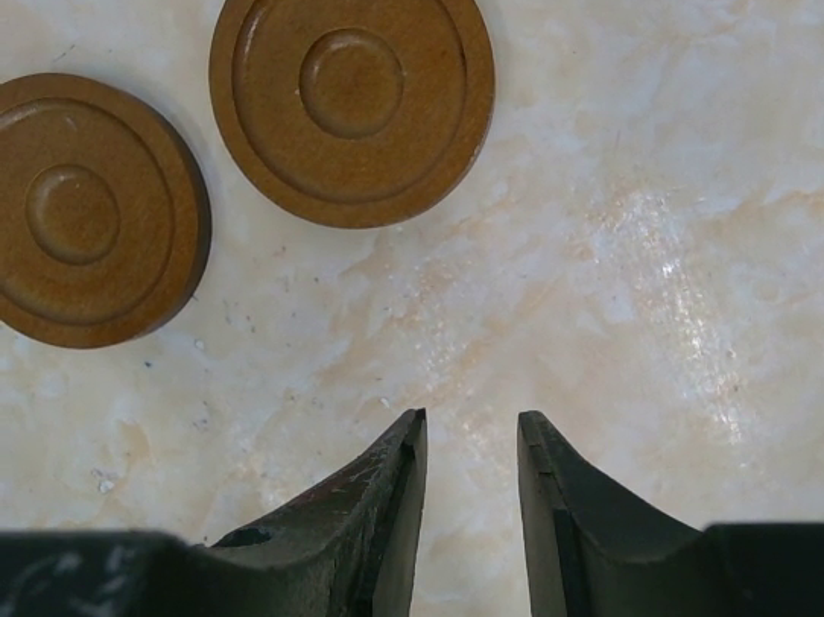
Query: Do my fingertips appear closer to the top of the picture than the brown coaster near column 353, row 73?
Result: No.
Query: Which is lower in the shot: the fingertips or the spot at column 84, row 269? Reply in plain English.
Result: The fingertips are lower in the shot.
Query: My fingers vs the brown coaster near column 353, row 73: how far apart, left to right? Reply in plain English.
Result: For the brown coaster near column 353, row 73: 1.8 inches to the left.
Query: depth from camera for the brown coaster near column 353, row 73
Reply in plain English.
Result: Approximately 8.9 inches.
